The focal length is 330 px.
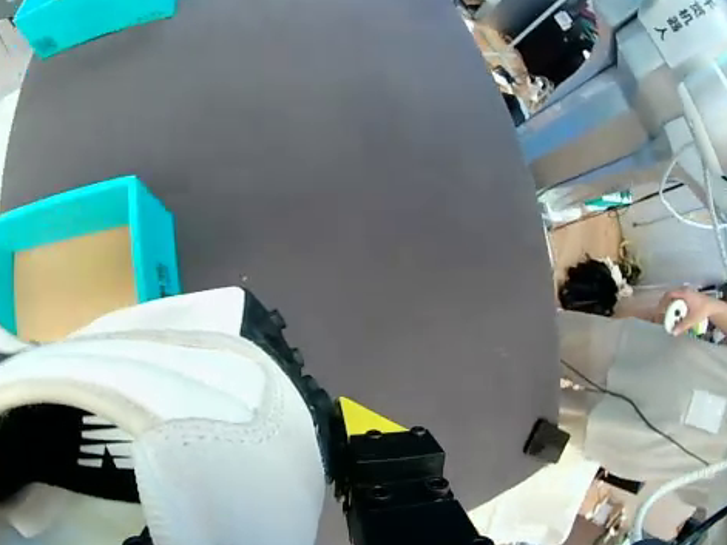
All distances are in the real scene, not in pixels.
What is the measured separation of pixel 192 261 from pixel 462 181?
43.7 cm

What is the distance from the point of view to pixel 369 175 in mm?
467

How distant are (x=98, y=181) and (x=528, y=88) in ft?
7.62

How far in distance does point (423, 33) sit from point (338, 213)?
0.47 metres

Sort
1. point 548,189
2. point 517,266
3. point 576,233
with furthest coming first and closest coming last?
point 576,233, point 548,189, point 517,266

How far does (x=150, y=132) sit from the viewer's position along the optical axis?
1.208 feet

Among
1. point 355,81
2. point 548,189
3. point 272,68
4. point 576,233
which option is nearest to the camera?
point 272,68

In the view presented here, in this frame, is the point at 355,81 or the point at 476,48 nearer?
the point at 355,81

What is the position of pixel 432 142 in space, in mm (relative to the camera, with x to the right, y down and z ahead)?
(122, -215, 511)

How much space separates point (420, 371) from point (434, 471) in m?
0.41

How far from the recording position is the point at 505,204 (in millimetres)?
551

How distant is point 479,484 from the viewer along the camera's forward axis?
49.2cm

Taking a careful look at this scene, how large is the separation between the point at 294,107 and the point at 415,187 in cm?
22.3

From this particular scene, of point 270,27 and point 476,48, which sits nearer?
point 270,27

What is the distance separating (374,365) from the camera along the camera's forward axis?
0.44m

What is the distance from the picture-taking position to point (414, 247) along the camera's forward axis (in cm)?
47.9

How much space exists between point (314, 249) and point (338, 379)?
0.18 meters

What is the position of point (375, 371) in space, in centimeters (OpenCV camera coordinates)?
(2.0, 13.8, 44.4)

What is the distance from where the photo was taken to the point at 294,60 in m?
0.45

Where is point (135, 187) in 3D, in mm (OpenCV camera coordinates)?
(-206, -80, 238)

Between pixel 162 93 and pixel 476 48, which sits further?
pixel 476 48

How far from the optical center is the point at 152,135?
369 mm

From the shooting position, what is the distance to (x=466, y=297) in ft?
1.65
